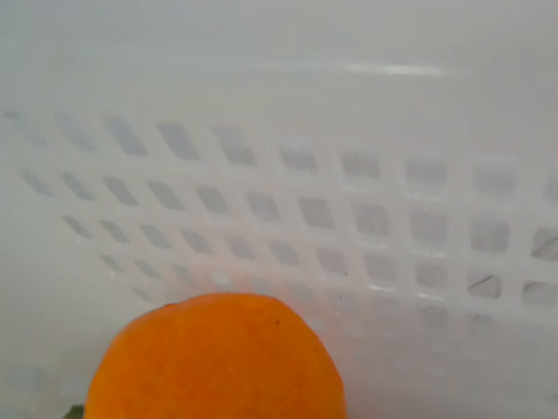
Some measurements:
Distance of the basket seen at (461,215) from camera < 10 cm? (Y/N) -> Y
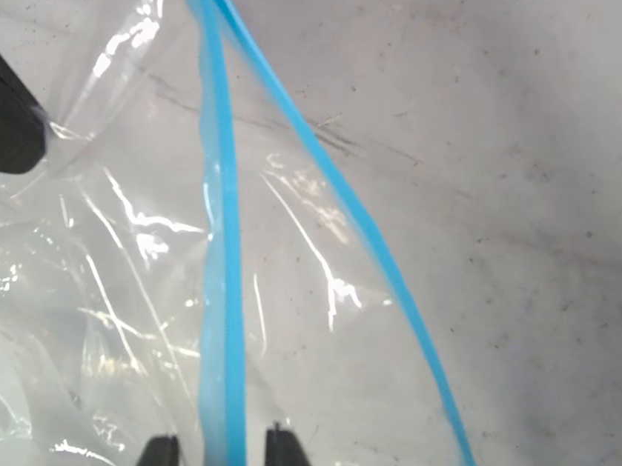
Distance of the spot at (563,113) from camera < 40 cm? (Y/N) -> Y
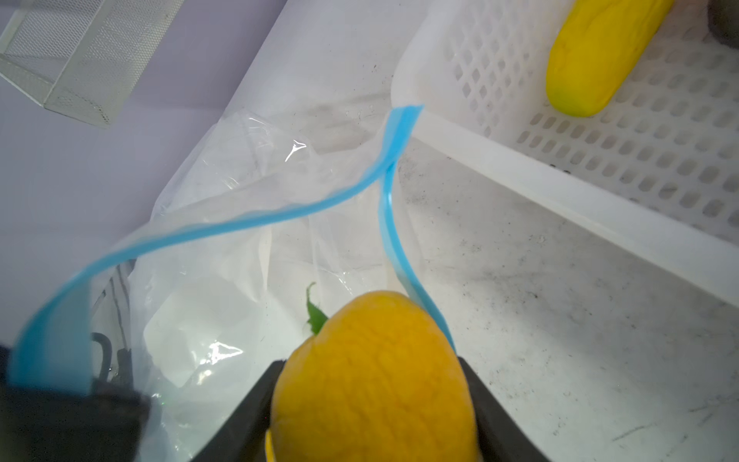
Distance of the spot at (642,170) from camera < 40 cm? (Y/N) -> Y
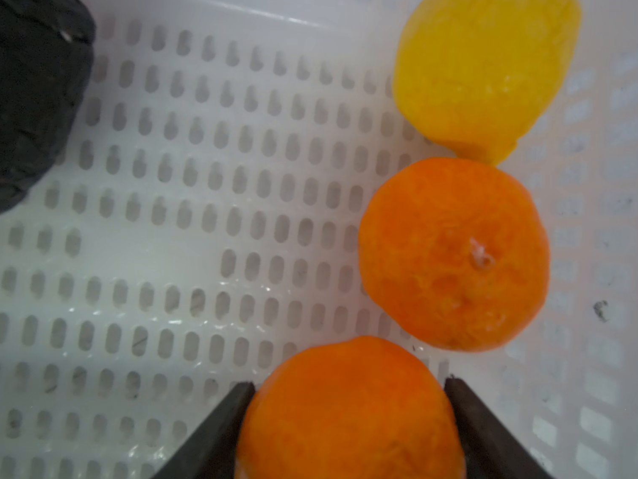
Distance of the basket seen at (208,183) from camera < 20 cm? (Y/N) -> Y
